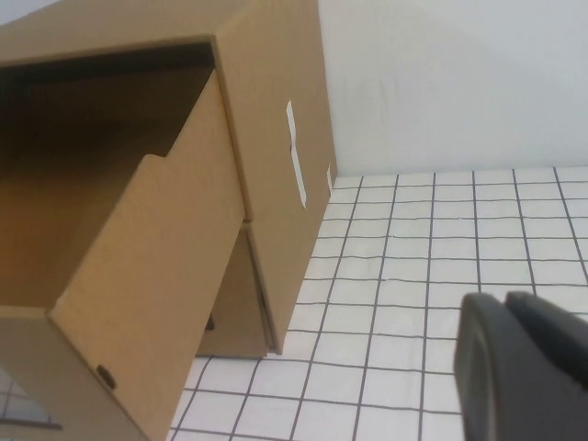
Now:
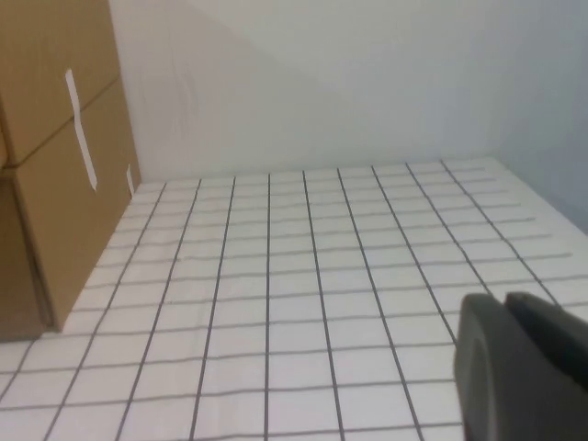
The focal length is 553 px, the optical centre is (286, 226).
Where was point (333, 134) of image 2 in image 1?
[552, 130]
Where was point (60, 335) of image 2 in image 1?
[280, 358]
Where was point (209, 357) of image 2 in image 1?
[425, 410]
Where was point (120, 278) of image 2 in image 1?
[329, 297]
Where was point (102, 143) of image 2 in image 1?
[310, 156]
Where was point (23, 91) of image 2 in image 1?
[257, 143]
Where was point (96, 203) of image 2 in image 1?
[305, 218]
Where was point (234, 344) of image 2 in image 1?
[449, 397]
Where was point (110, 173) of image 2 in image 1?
[316, 181]
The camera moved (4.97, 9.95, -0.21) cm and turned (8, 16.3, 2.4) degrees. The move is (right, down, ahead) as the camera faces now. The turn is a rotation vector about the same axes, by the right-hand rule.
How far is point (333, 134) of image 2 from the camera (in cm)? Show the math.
In image 1: (552, 130)
Lens distortion: small
With the camera's turn undone = (552, 130) rotated by (-8, -16.3, -2.4) degrees = (373, 207)
Disparity in y = 207 - 134 = 73 px
Pixels from centre = 207 - 226 = -19 px
Depth = (focal length * move down - pixels from centre * move ahead) / disparity = (553 * 9.95 - (-19) * (-0.21)) / 73 = (5502.35 - 3.99) / 73 = 5498.36 / 73 = 75.3 cm
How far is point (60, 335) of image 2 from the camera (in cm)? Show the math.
In image 1: (280, 358)
Lens distortion: small
With the camera's turn undone = (280, 358) rotated by (-8, -16.3, -2.4) degrees = (121, 455)
Disparity in y = 455 - 335 = 120 px
Pixels from centre = 455 - 226 = 229 px
Depth = (focal length * move down - pixels from centre * move ahead) / disparity = (553 * 9.95 - 229 * (-0.21)) / 120 = (5502.35 - (-48.09)) / 120 = 5550.44 / 120 = 46.3 cm
